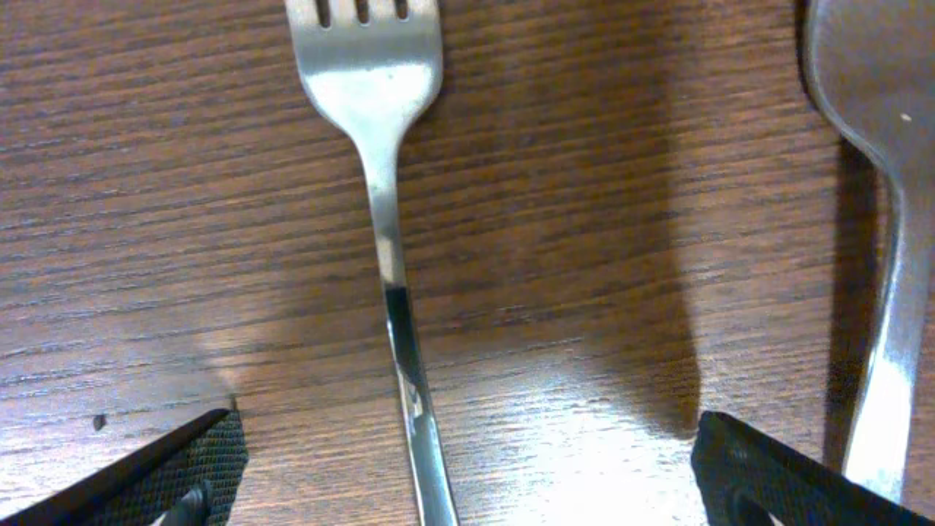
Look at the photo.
The fork @ column 368, row 51: left or right of the hand? Answer in JSON. Answer: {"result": "left"}
How far ahead along the tool axis is the metal spoon @ column 868, row 35 from the TCP in m? Answer in JSON. Answer: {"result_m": 0.019}
Compared with the jaws, is the metal spoon @ column 868, row 35 on the left or the right? Answer in JSON. Answer: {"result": "right"}
